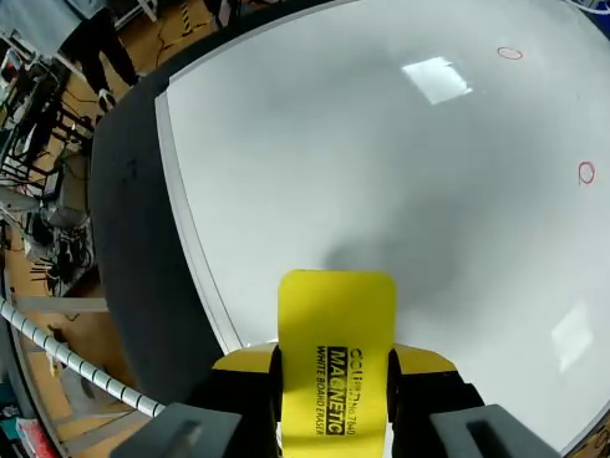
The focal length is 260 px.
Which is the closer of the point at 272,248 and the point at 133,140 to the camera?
the point at 272,248

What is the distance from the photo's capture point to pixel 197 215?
201 mm

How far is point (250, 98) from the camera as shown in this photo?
0.214 metres

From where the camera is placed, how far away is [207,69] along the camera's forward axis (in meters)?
0.239

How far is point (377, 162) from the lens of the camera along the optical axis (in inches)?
7.08

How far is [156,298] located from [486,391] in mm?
275

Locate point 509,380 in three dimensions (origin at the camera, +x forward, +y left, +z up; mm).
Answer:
(127, -150, -115)

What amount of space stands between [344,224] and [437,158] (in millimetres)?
87

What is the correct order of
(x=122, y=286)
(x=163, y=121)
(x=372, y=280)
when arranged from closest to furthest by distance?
(x=372, y=280)
(x=122, y=286)
(x=163, y=121)

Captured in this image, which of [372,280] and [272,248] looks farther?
[272,248]

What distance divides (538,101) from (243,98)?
0.963ft

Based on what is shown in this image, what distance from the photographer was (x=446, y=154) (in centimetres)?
17.1

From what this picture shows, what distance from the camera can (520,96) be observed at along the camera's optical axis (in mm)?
165

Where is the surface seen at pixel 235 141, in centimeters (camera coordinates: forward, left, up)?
(20.7, 5.9, 7.3)

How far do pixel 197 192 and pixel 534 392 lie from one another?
12.93 inches

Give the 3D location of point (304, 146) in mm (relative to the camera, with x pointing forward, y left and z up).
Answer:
(194, 1, 63)

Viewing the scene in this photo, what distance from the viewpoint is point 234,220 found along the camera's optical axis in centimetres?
19.3

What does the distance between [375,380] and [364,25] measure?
30.5 centimetres

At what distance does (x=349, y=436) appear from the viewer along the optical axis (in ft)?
0.267

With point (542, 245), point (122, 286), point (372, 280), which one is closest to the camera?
point (372, 280)

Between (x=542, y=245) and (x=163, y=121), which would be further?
(x=163, y=121)

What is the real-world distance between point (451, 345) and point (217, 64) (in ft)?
1.115

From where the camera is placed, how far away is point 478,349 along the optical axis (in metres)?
0.139
